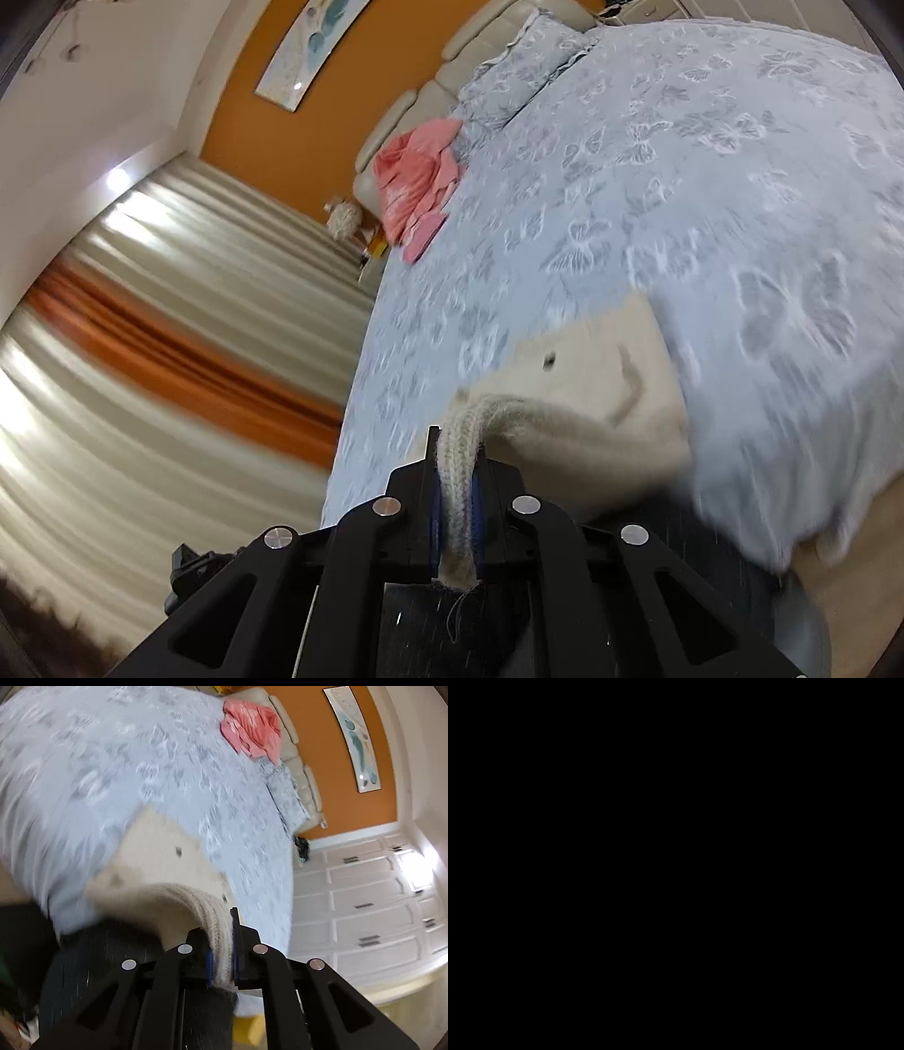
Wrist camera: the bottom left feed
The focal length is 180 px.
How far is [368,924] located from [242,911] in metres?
1.62

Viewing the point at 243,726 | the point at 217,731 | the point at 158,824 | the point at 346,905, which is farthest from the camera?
the point at 346,905

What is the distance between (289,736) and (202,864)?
6.212 feet

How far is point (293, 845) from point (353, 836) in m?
1.05

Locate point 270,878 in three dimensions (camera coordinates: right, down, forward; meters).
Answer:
(0.273, 0.063, 1.059)

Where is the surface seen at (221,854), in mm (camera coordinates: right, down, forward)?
(-9, -48, 639)

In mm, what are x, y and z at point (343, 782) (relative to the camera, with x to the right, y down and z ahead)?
(1562, -1101, 1845)

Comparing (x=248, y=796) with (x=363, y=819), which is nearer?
(x=248, y=796)

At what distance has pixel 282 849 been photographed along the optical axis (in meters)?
1.49

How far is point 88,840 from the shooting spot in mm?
260

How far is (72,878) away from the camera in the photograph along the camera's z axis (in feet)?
0.80

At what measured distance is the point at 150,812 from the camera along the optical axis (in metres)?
0.40

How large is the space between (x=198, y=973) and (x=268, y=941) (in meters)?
0.90

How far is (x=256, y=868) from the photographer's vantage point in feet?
2.94

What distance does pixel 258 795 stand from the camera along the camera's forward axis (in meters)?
1.21

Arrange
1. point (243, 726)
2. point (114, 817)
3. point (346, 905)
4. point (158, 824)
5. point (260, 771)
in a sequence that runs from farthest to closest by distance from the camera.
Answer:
1. point (346, 905)
2. point (260, 771)
3. point (243, 726)
4. point (158, 824)
5. point (114, 817)

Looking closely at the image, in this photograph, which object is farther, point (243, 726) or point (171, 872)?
point (243, 726)

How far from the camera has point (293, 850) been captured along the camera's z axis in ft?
7.74

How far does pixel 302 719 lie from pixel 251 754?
1.06 metres

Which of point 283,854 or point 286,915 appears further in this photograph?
point 283,854

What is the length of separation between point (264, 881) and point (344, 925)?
1.31 m

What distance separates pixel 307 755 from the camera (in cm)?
176.4

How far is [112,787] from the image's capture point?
1.021ft
